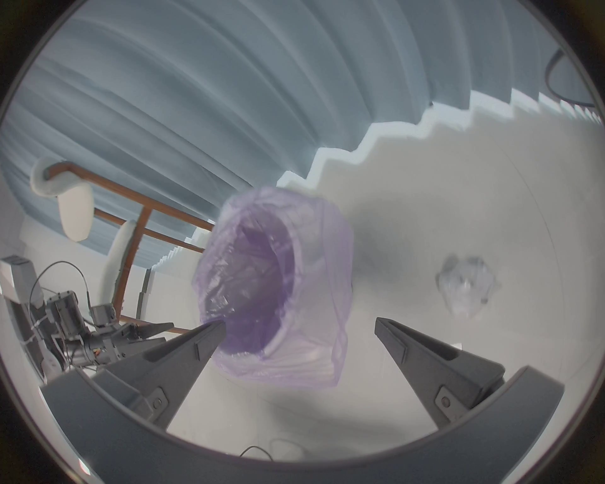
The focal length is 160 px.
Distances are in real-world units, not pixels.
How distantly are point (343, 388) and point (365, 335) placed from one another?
13.3 centimetres

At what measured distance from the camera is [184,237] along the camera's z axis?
3.359 feet

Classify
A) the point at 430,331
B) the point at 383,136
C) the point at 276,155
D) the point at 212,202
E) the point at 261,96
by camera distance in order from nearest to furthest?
the point at 430,331, the point at 261,96, the point at 383,136, the point at 276,155, the point at 212,202

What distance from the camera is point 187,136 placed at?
0.364 meters

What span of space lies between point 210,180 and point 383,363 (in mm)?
815

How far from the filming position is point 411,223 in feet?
1.032

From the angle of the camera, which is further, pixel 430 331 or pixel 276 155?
pixel 276 155

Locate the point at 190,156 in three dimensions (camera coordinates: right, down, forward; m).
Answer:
(-0.361, -0.281, 0.421)

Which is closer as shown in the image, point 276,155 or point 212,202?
point 276,155

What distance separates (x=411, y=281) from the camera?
0.282 metres

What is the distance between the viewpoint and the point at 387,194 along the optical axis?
36.8cm

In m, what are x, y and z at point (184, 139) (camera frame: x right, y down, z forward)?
(-0.354, -0.313, 0.369)

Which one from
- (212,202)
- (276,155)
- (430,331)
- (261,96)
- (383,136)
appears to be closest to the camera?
(430,331)

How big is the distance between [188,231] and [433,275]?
128.2cm

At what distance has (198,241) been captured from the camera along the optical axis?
36.96 inches

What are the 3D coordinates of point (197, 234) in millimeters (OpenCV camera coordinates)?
(-713, -62, 996)

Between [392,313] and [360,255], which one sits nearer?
[392,313]

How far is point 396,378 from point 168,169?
917mm

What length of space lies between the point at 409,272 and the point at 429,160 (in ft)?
0.945

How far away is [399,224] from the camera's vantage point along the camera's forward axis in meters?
0.331

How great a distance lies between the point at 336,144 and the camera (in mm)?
463

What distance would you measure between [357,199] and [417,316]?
1.020 ft

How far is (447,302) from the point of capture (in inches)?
8.68
